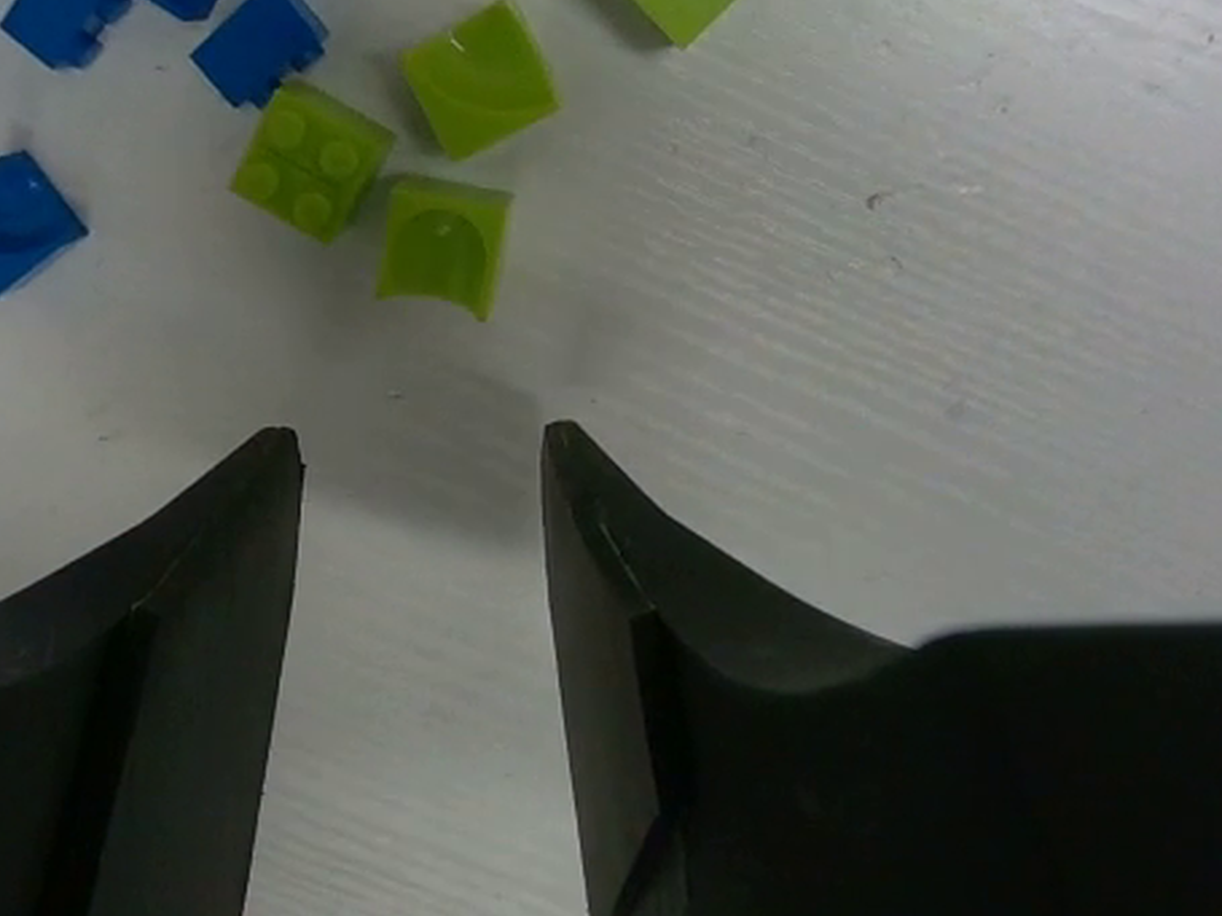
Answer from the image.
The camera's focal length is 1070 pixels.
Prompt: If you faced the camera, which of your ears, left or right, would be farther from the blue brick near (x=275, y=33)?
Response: left

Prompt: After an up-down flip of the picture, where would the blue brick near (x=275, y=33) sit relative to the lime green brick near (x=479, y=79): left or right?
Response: left

